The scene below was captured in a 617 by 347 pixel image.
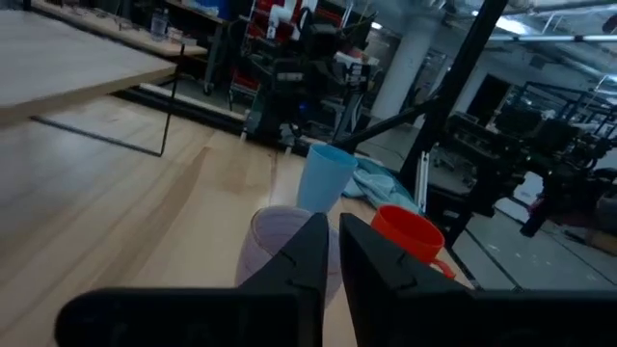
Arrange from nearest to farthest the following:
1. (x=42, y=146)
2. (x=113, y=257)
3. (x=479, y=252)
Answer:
(x=113, y=257) < (x=42, y=146) < (x=479, y=252)

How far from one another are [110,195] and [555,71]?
5.295 m

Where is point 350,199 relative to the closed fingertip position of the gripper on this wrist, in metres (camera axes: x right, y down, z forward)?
(0.067, 0.024, 0.501)

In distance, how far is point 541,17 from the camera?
4093mm

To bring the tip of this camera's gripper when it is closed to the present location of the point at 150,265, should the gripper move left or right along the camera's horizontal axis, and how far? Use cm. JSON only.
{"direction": "left", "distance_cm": 16.1}

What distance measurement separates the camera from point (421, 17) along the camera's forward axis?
4.594 metres

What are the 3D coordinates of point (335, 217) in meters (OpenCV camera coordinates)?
(0.039, 0.066, 0.512)

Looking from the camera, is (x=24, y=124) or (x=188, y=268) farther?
(x=24, y=124)

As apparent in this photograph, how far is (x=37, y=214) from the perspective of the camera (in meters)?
0.294

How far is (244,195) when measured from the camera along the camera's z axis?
470mm

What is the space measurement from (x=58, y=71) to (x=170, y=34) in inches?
103.49

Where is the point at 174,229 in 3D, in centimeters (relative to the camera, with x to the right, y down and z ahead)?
(-15.2, 5.9, 34.7)

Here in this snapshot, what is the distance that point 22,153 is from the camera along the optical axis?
0.367 meters

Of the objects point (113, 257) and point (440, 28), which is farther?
point (440, 28)

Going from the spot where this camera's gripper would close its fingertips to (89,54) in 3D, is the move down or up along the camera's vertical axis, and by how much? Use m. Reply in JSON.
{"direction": "up", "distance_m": 0.153}

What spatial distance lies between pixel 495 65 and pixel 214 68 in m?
3.864

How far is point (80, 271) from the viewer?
0.849 feet

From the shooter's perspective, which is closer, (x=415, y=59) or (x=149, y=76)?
(x=149, y=76)

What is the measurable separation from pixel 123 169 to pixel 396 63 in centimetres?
502.3

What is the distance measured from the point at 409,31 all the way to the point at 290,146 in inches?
186.53

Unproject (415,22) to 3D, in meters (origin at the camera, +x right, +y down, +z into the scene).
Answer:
(1.566, -2.301, 4.623)

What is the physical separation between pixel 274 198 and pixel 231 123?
1.093 feet

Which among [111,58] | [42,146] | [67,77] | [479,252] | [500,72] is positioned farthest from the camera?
[500,72]

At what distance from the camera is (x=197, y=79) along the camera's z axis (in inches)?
172.19

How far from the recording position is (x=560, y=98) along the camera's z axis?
13.025 feet

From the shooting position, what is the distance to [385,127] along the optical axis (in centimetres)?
74.2

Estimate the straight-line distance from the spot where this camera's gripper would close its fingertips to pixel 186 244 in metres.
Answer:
0.271
